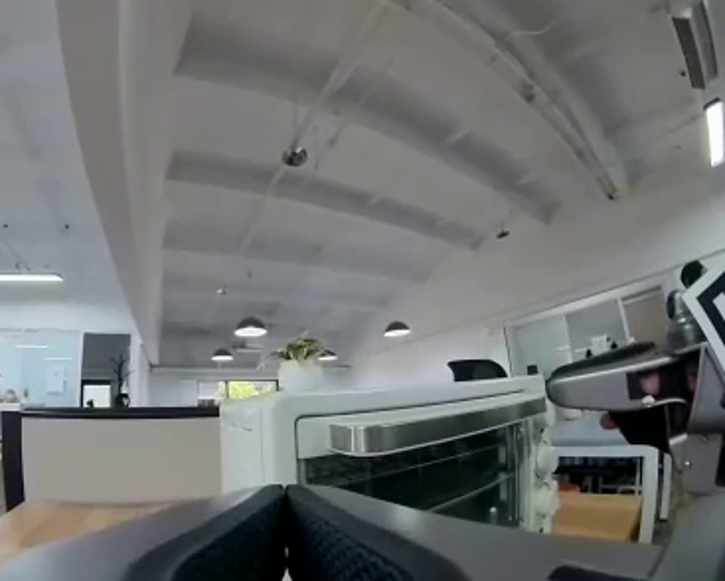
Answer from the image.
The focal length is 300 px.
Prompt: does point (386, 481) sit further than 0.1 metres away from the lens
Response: Yes

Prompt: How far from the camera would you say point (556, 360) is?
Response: 5.35 metres

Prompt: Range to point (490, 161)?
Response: 3.79 metres

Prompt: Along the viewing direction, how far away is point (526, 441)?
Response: 0.36 metres

